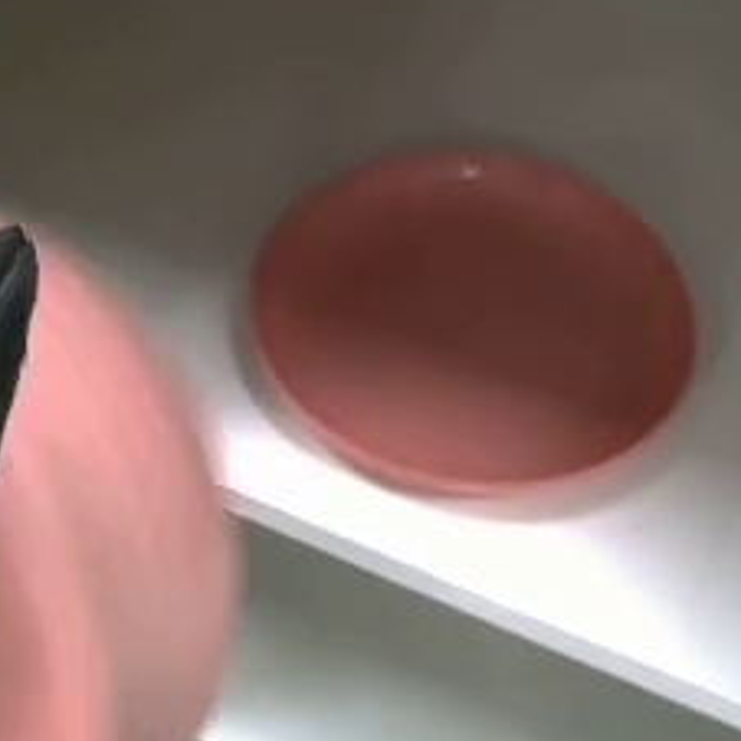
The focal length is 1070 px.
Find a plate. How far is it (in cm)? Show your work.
Location: (473, 322)
Edges: (244, 324), (693, 324)
Size in pixels = 693 - 244 = 449 px
Physical size: about 15.7 cm
Depth = focal length * physical size / size in pixels = 1070 * 15.7 / 449 = 37.4 cm
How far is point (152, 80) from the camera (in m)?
0.473
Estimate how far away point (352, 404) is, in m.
0.358
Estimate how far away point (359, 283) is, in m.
0.387
